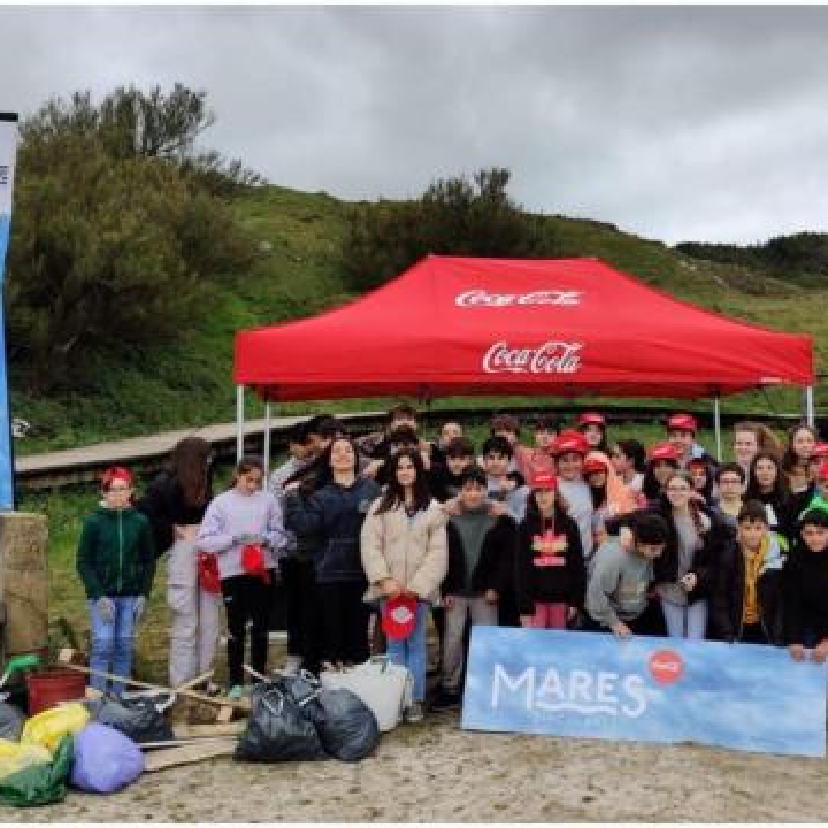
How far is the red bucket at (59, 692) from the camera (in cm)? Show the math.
Opposite edges: (27, 694), (86, 683)
Real span ≈ 33.5 cm
Span in the image = sqrt((86 - 27)^2 + (694 - 683)^2) = 60 px
Focal length ≈ 1050 px
Distance = focal length * real span / span in the image = 1050 * 33.5 / 60 = 586.2 cm
